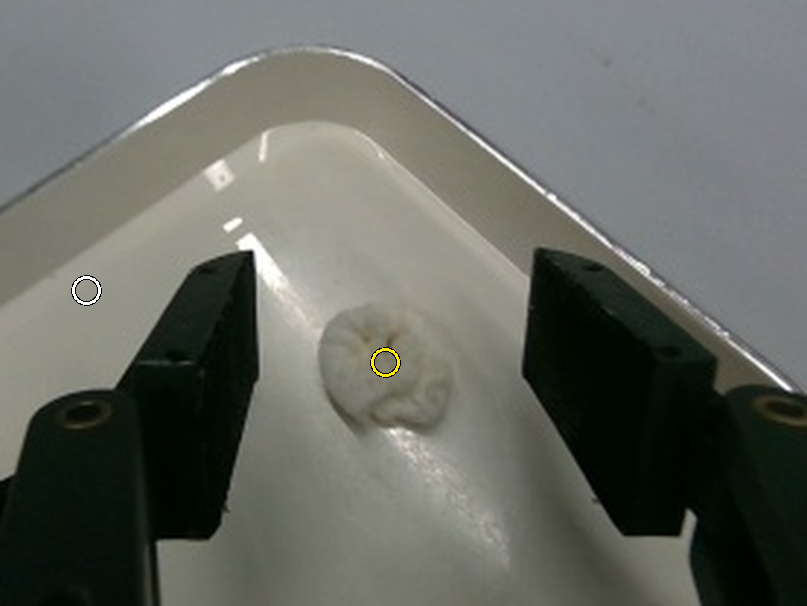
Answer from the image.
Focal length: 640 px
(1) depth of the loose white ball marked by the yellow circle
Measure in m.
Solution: ~0.114 m
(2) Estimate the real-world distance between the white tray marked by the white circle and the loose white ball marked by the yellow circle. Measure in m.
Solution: ~0.071 m
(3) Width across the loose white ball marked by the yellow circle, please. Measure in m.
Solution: ~0.024 m
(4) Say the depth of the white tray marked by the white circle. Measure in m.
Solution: ~0.140 m
